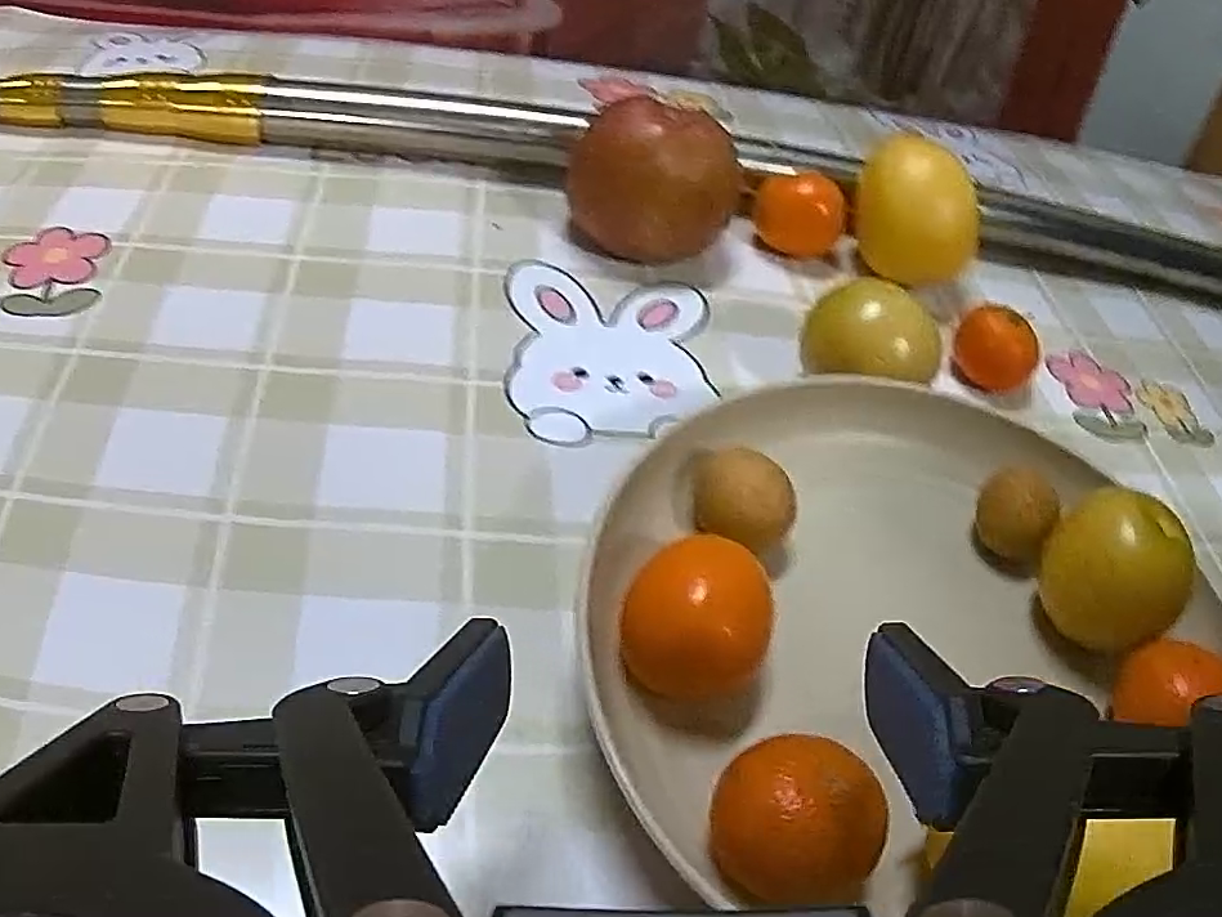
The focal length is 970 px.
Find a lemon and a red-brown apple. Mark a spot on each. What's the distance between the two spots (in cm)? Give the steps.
Lemon: at (917, 209), depth ≈ 35.0 cm
Red-brown apple: at (653, 180), depth ≈ 32.0 cm
Gap across the image ≈ 9.8 cm
Depth gap = 35.0 - 32.0 = 3.0 cm
Straight-line distance = √(gap across the image² + depth gap²) = √(9.8² + 3.0²) = 10.2 cm
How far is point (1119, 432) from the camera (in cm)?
34.1
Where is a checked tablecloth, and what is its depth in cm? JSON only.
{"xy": [122, 380], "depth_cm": 24.5}
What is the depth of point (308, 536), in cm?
22.5
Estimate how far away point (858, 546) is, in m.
0.26
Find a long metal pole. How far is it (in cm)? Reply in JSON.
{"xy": [394, 115], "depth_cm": 35.4}
